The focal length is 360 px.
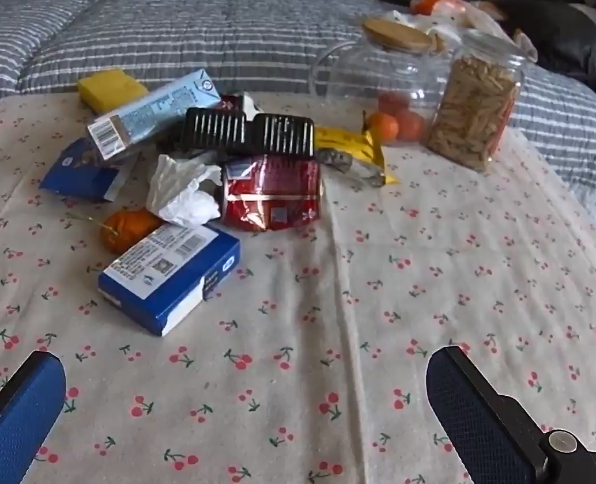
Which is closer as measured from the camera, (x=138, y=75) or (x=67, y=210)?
(x=67, y=210)

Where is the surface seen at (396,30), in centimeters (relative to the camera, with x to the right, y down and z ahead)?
(11.7, -23.5, 42.9)

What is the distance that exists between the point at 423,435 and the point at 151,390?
16.3cm

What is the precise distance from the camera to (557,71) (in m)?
0.73

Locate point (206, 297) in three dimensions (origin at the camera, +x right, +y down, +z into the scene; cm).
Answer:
(-6.3, 3.8, 28.8)

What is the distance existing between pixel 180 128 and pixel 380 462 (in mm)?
295

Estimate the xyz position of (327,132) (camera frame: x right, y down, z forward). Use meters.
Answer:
(0.033, -0.117, 0.443)

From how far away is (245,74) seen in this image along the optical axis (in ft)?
1.72

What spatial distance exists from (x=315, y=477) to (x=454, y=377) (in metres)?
0.14

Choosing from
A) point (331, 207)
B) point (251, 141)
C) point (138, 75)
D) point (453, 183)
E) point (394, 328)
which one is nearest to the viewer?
point (394, 328)

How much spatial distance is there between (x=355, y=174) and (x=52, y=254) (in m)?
0.28

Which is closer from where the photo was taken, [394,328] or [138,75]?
[394,328]

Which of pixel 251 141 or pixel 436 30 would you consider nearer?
pixel 251 141

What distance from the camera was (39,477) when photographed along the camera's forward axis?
170mm

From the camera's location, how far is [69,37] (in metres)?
0.52

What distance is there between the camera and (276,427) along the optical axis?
22.4 centimetres

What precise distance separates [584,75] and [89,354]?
40.35 inches

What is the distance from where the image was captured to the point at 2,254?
276 mm

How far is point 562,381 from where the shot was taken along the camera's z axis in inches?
10.48

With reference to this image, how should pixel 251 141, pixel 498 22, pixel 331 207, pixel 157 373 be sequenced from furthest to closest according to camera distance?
1. pixel 498 22
2. pixel 331 207
3. pixel 251 141
4. pixel 157 373

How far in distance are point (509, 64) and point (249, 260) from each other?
35.3 centimetres

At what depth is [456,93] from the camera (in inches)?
17.37

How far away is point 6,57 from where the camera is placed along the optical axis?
0.48 metres
